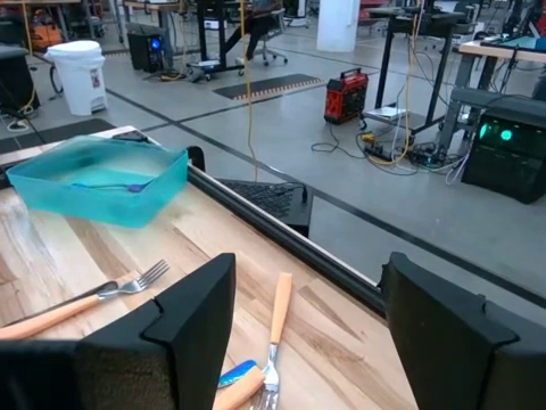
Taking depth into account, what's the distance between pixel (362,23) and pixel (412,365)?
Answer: roughly 6978 millimeters
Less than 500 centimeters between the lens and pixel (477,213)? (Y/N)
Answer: Y
